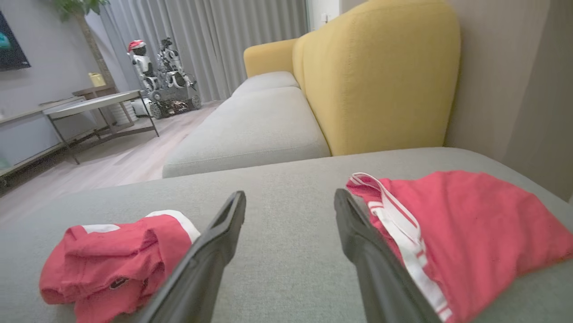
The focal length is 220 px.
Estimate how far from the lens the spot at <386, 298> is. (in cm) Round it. 6 centimetres
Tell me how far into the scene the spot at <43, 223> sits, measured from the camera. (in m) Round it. 0.43 metres
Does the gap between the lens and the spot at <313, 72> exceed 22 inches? yes
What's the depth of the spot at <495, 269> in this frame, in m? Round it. 0.20 metres
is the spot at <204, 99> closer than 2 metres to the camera no
